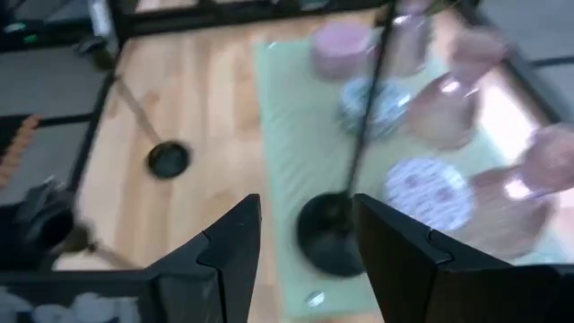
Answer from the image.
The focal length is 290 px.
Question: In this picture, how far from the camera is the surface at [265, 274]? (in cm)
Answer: Roughly 34.9 centimetres.

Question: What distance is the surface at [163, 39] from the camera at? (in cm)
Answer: Roughly 63.1 centimetres.

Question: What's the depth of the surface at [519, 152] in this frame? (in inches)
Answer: Roughly 16.9 inches.

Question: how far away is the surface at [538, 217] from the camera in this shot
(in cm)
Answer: Roughly 19.6 centimetres.

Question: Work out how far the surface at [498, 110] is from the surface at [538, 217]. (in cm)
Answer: Roughly 35.3 centimetres.

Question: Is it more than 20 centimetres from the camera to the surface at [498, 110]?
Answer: Yes.

